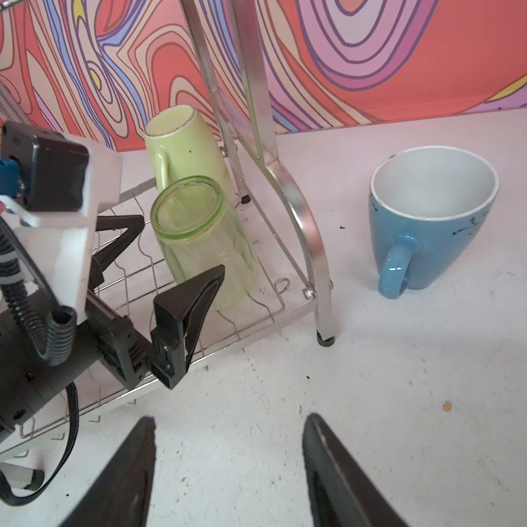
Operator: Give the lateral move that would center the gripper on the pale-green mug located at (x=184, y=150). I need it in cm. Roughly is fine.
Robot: left: 4 centimeters
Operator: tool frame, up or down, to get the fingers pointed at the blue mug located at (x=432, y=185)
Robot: up
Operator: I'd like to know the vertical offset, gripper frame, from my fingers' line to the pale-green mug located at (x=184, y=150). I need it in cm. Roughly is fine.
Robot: up: 5 centimeters
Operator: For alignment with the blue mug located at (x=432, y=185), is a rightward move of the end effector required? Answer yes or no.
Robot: yes
